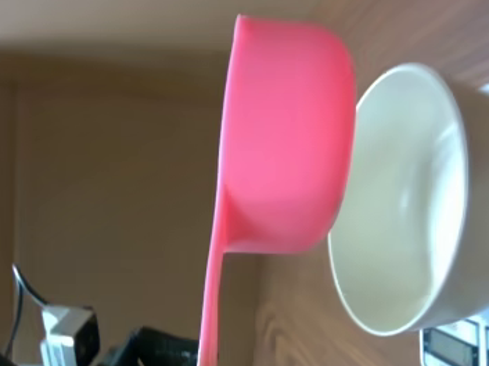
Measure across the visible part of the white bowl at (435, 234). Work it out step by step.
Real size: about 12.9 cm
Opposite edges: (416, 328), (468, 87)
Size in the image = sqrt((468 - 416)^2 + (328 - 87)^2) = 247 px
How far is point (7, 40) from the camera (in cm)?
104.4
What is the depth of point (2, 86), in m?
1.05
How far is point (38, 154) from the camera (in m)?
1.07
